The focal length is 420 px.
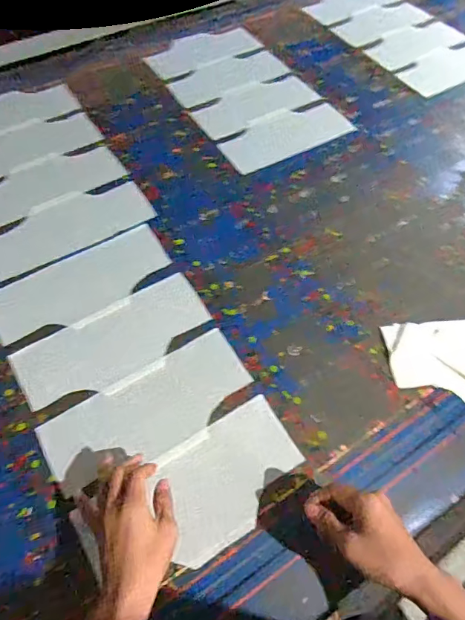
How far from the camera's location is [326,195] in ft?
2.632

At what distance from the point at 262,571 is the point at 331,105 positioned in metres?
0.880

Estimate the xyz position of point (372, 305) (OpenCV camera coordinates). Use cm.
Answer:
(22.6, -0.8, 67.9)

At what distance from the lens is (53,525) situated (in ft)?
1.704

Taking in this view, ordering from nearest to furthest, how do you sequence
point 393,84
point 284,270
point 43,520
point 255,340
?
point 43,520 < point 255,340 < point 284,270 < point 393,84

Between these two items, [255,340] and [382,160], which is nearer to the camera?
[255,340]

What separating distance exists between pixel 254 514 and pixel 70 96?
3.047ft

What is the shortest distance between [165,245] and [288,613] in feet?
1.830

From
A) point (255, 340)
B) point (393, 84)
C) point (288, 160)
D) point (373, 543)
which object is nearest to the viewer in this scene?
point (373, 543)

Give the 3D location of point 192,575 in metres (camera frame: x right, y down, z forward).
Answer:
(-0.046, 0.308, 0.488)

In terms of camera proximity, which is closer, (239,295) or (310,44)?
(239,295)

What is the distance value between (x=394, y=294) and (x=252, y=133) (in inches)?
17.64

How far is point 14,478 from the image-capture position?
1.771ft

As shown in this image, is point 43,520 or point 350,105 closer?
point 43,520

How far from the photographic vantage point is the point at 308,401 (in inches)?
23.58

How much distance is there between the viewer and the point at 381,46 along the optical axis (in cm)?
106.1

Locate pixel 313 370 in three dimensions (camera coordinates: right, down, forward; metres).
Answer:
(0.119, 0.089, 0.620)

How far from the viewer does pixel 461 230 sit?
75.7 centimetres

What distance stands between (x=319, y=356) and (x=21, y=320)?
45.8 centimetres

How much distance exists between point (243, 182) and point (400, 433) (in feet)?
1.698

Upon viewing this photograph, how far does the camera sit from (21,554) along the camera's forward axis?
49.6cm

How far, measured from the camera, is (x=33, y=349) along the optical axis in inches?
23.71

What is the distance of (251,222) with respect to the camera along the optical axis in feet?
2.507
